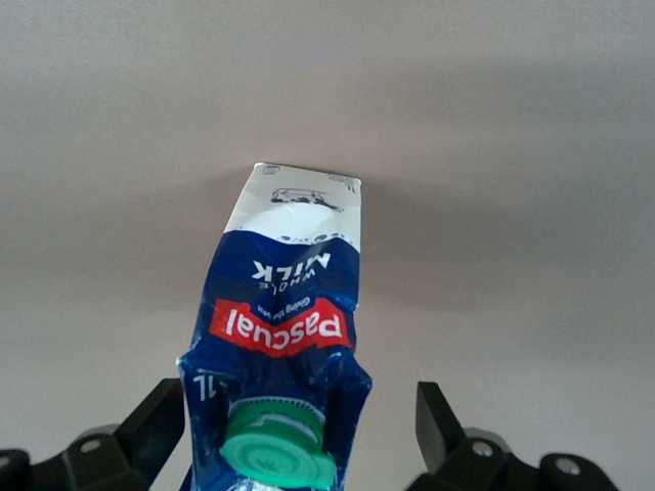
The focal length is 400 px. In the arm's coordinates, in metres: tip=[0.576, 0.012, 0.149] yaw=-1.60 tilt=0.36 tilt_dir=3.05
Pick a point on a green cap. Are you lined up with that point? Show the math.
Green cap: pixel (279, 457)
Where the gripper would land: (317, 233)
Error right in the picture ≈ -0.003 m
Error up in the picture ≈ 0.022 m, after correcting for the viewing angle (in raw pixels, the point is below the landing spot)
Picture right, in the arm's axes = (cos(yaw), sin(yaw)) = (cos(-1.60), sin(-1.60)) = (-0.029, -1.000)
Picture up, in the arm's axes = (-sin(yaw), cos(yaw)) = (1.000, -0.029)
Move = error right × picture right + error up × picture up = -0.003 × (-0.029, -1.000) + 0.022 × (1.000, -0.029) = (0.022, 0.002) m
Goal = tip + move = (0.576, 0.012) + (0.022, 0.002) = (0.598, 0.014) m
Length of the move = √(0.022² + 0.002²) = 0.022 m
Lined up (within 0.02 m)? 0.022 ≥ 0.02, so no
